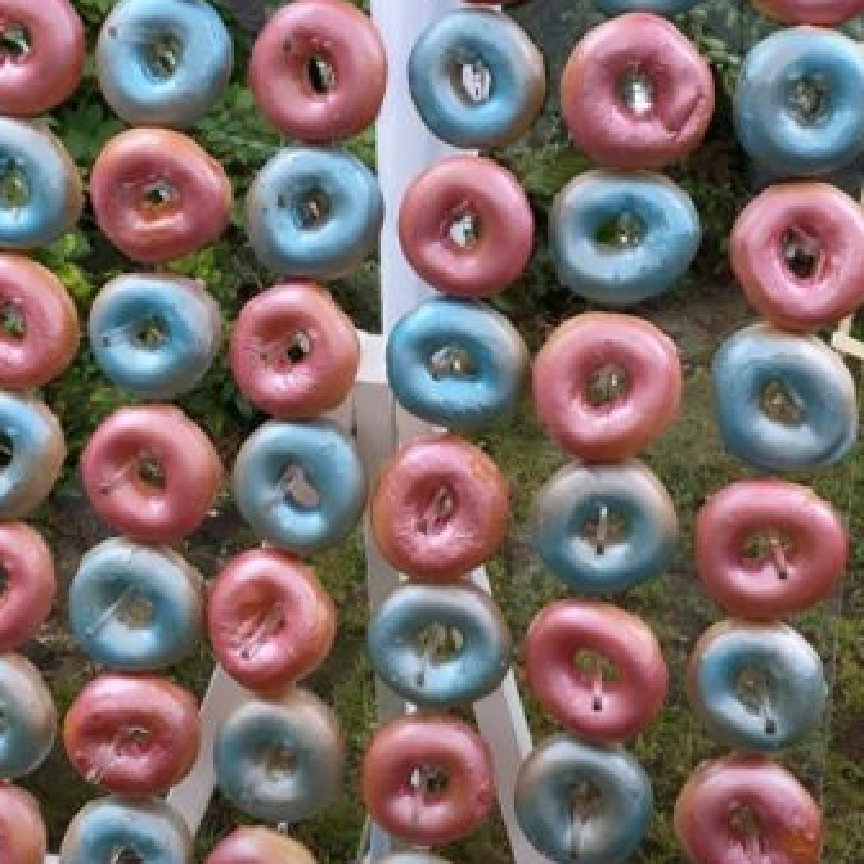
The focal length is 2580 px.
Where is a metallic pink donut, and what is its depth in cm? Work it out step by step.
Pixel: (636, 93)
Opposite edges: (610, 21), (662, 163)
Size in the image = sqrt((662 - 610)^2 + (163 - 21)^2) = 151 px
True size ≈ 8.7 cm
Distance from the camera = focal length * true size / size in the image = 2580 * 8.7 / 151 = 148.6 cm
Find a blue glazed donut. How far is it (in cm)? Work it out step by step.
Pixel: (806, 101)
Opposite edges: (777, 176), (831, 32)
Size in the image = sqrt((831 - 777)^2 + (176 - 32)^2) = 154 px
True size ≈ 8.8 cm
Distance from the camera = focal length * true size / size in the image = 2580 * 8.8 / 154 = 147.4 cm
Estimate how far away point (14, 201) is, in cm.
160.7
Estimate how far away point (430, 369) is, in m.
1.536
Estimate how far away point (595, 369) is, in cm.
150.6
